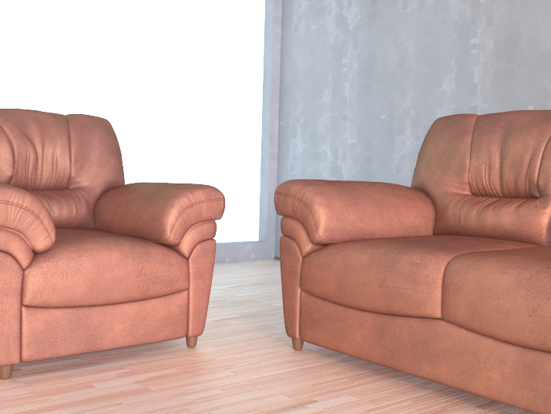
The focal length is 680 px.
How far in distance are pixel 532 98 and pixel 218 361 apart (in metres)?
2.34

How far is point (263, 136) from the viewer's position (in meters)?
5.38

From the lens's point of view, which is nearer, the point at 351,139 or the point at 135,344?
the point at 135,344

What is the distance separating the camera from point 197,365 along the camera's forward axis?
237 centimetres

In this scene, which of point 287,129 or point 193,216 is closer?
point 193,216

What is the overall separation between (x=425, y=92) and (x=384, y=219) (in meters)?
1.84

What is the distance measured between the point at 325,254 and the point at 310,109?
9.14ft

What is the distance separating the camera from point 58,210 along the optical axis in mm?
2698

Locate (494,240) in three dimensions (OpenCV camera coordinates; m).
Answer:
(0.79, 0.12, 2.48)

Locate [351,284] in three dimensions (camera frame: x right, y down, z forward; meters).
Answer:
(0.26, 0.26, 2.32)

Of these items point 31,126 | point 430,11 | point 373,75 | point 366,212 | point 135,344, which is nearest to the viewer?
point 135,344

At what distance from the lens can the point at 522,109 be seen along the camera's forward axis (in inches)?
148

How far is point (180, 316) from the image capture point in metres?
2.53

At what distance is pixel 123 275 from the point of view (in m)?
2.34

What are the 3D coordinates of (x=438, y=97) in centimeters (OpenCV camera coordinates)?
(99, -67, 419)

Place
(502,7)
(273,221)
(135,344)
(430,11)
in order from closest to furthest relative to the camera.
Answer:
(135,344) → (502,7) → (430,11) → (273,221)

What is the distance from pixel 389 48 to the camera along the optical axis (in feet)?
14.7

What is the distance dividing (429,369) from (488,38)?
245 centimetres

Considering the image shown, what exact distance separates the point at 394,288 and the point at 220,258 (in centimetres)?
301

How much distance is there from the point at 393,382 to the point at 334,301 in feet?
1.14

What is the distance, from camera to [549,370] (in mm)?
1797

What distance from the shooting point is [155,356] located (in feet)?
8.10

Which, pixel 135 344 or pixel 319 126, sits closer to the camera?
pixel 135 344
